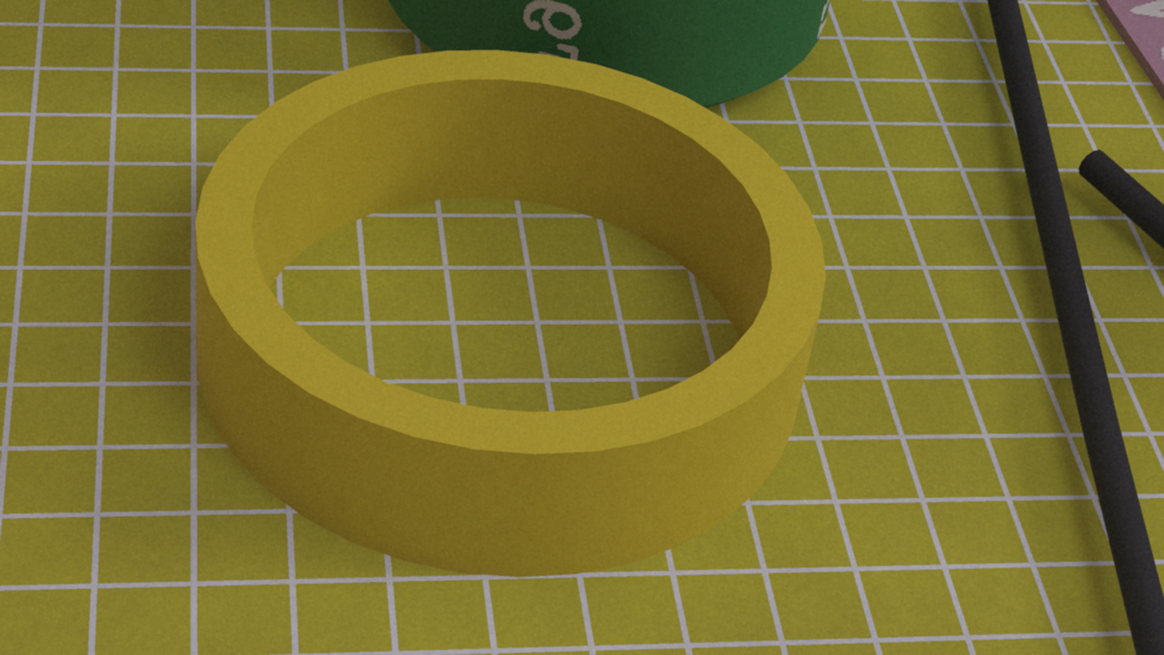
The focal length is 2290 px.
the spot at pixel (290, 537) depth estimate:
31.7 centimeters
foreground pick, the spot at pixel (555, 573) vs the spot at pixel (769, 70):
the spot at pixel (555, 573)
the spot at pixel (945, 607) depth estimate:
32.0 centimeters
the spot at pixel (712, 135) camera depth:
35.7 centimeters
